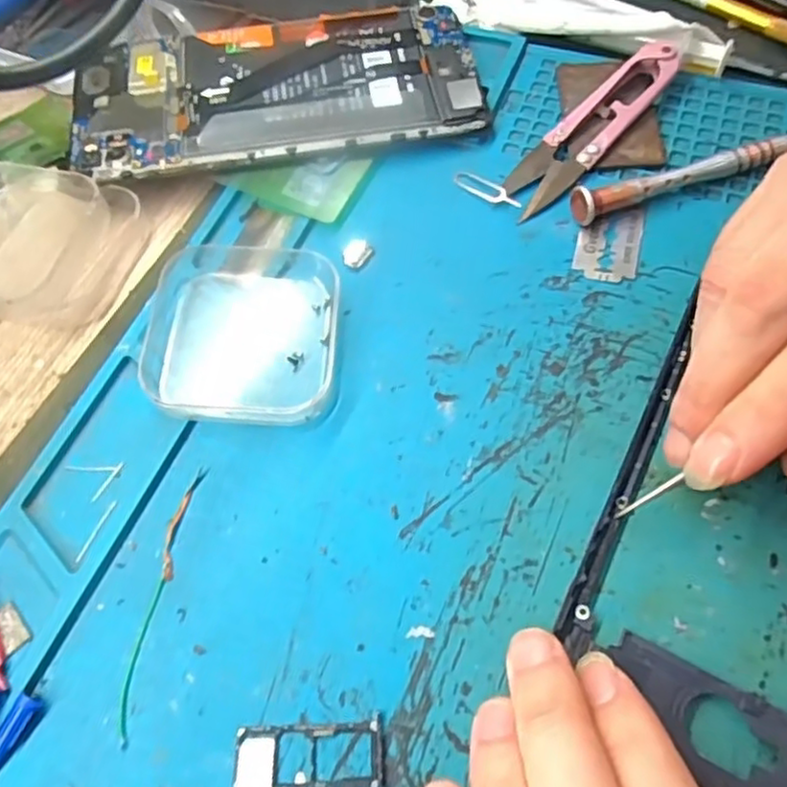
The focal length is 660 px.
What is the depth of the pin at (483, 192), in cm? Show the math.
Edge pixels: (454, 177), (521, 206)
Physical size ≈ 2.9 cm
Apparent size = √((521 − 454)² + (206 − 177)²) = 73 px
Depth = focal length × physical size / apparent size = 660 × 2.9 / 73 = 26.2 cm
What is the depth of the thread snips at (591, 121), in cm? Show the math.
Edge pixels: (681, 54), (521, 215)
Physical size ≈ 9.1 cm
Apparent size = √((681 − 521)² + (215 − 54)²) = 227 px
Depth = focal length × physical size / apparent size = 660 × 9.1 / 227 = 26.5 cm
